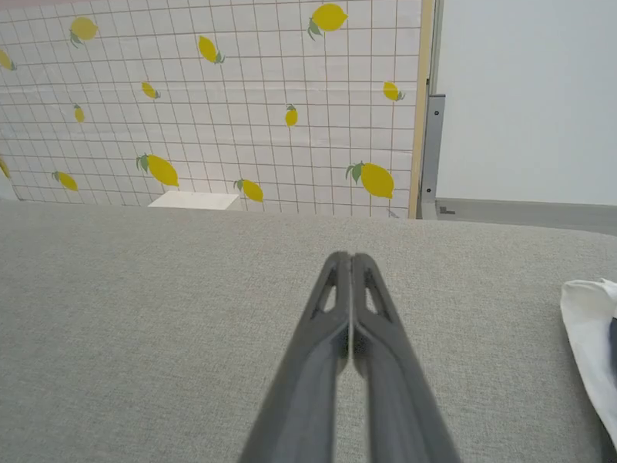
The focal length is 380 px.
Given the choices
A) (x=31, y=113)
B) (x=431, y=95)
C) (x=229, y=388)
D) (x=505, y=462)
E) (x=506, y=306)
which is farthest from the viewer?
(x=31, y=113)

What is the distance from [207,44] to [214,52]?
0.021 m

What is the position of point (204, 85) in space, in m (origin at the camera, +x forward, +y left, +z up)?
(0.865, 0.232, 0.329)

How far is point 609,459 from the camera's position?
0.195m

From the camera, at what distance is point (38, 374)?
0.854ft

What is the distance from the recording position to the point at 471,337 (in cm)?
27.0

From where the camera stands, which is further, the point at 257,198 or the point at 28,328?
the point at 257,198

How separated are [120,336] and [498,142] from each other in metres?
0.915

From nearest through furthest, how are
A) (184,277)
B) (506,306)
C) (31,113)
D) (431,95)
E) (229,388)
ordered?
(229,388), (506,306), (184,277), (431,95), (31,113)

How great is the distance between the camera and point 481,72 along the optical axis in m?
0.834

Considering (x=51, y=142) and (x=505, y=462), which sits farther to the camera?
(x=51, y=142)

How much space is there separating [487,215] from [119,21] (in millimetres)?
1002

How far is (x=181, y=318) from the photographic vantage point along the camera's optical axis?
11.72 inches

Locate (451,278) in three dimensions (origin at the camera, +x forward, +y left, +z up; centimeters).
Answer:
(32.9, -12.6, -4.2)

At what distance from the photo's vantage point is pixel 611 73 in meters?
0.765

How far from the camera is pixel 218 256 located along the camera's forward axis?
369mm

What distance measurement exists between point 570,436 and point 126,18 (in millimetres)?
1012

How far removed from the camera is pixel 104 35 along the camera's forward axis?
0.866 meters

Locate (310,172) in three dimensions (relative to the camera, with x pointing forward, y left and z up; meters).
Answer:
(0.907, -0.004, 0.141)

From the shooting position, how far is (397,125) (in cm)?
79.2

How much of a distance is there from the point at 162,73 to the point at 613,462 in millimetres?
977

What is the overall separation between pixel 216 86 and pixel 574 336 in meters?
0.825
